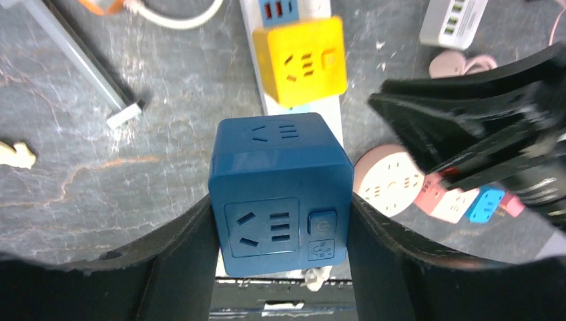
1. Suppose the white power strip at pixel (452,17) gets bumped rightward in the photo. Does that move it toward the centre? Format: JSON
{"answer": "no"}
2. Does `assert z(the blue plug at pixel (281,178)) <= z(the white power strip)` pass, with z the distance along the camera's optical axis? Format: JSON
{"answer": "yes"}
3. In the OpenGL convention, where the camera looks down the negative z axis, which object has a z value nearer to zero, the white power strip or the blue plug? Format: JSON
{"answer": "the blue plug"}
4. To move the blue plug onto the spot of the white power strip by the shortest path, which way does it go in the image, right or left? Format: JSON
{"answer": "right"}
